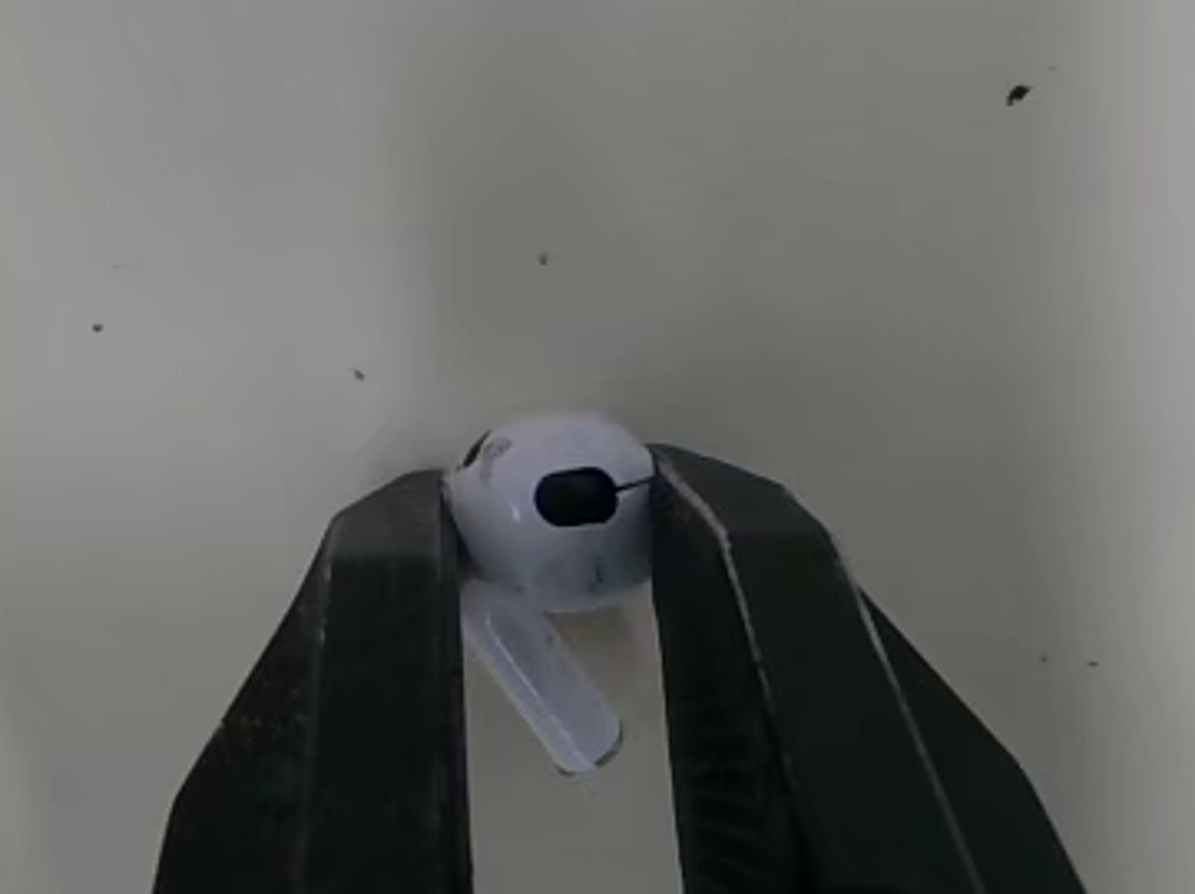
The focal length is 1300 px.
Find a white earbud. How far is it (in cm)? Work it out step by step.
Position in the image: (551, 495)
Edge pixels: (535, 731), (554, 417)
Size in the image = √((554 − 535)² + (731 − 417)²) = 315 px
True size ≈ 2.4 cm
Distance = focal length × true size ÷ size in the image = 1300 × 2.4 ÷ 315 = 9.9 cm
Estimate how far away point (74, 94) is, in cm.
9.8
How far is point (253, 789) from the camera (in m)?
0.067
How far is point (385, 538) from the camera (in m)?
0.080
